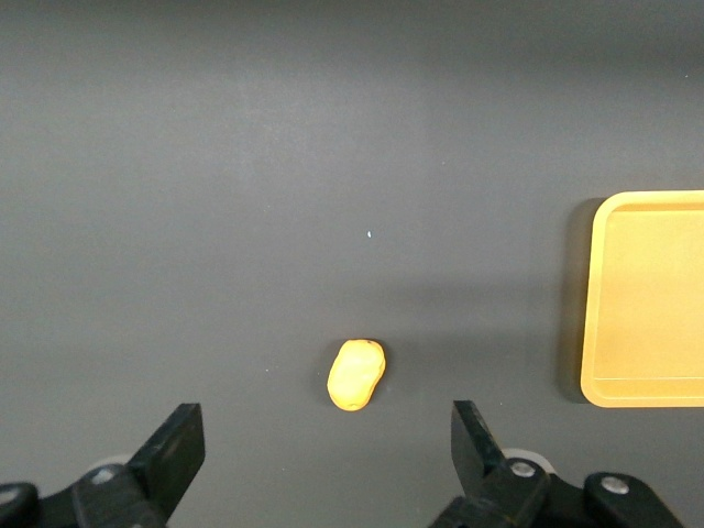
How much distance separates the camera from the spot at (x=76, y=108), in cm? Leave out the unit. 50.0
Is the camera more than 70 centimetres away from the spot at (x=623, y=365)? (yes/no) no
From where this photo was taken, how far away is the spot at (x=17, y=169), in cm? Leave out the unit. 51.3
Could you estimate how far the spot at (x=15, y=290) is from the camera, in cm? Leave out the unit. 54.0
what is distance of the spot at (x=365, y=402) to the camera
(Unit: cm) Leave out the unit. 51.6
